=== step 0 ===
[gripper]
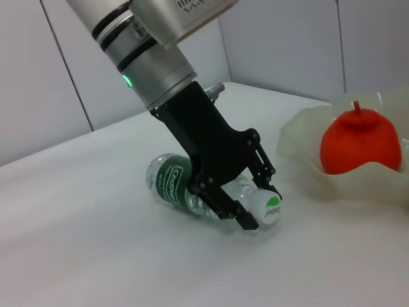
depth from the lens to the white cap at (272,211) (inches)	14.6
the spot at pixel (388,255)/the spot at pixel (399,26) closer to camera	spot at pixel (388,255)
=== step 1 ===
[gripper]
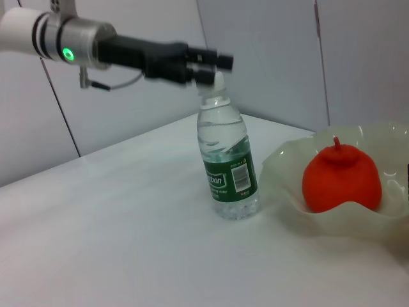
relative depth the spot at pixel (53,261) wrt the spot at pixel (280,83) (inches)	-8.9
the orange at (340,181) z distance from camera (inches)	16.6
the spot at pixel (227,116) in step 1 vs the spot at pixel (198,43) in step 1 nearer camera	spot at pixel (227,116) in step 1
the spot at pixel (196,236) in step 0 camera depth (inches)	16.4
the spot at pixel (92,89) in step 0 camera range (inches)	33.4
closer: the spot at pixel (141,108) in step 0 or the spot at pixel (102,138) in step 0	spot at pixel (102,138) in step 0
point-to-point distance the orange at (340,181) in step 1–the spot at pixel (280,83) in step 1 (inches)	13.3
